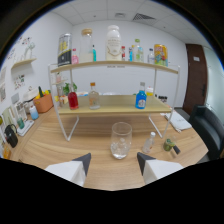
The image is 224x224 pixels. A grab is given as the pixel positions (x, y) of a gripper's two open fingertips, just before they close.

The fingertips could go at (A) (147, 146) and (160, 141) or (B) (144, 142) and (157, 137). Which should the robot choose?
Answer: B

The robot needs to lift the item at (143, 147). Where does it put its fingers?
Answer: [[144, 138], [155, 142]]

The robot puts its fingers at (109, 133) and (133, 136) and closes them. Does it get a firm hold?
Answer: Yes

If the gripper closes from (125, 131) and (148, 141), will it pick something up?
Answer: No

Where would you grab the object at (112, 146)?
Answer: [[108, 134], [134, 136]]

